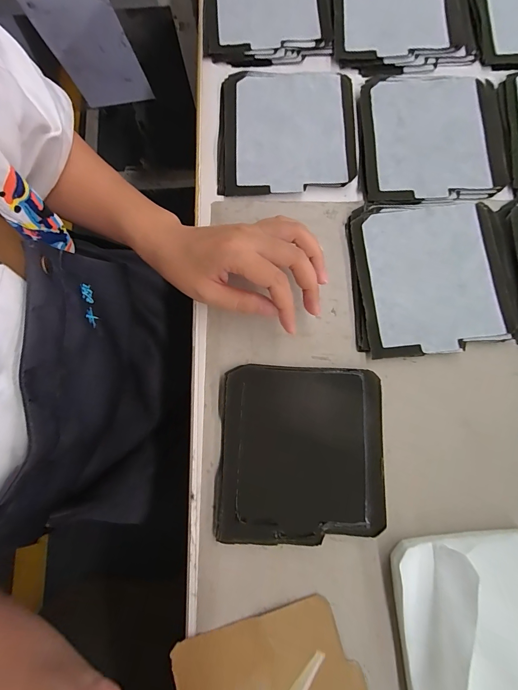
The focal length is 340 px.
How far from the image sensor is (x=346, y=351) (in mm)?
302

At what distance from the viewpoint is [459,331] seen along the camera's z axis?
0.292 metres

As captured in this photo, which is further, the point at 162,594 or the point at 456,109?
the point at 162,594

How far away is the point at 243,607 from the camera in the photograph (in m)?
0.267

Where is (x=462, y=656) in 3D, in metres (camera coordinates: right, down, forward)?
(0.137, 0.209, 0.232)

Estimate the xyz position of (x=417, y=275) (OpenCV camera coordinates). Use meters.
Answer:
(0.144, -0.064, 0.304)

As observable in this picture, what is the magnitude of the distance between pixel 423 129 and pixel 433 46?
10.0 centimetres

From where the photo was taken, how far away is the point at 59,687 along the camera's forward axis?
23.3 centimetres

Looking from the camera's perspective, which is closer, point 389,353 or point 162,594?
point 389,353

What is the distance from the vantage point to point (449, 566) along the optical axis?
25.1cm

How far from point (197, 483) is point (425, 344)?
8.96 inches

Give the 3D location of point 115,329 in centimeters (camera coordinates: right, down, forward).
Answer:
(-13.9, -1.6, 33.2)

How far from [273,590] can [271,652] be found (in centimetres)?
4.1

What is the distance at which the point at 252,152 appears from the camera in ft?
1.080

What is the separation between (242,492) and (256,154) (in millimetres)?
311

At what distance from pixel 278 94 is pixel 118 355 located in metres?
0.312

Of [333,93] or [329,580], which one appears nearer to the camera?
[329,580]

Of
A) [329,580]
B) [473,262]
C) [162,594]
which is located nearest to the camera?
[329,580]

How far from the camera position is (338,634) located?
0.262m

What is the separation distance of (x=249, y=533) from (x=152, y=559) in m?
0.461

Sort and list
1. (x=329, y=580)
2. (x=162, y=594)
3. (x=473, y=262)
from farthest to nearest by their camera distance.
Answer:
(x=162, y=594), (x=473, y=262), (x=329, y=580)

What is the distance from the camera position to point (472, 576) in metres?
0.238

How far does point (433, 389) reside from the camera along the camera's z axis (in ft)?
0.972
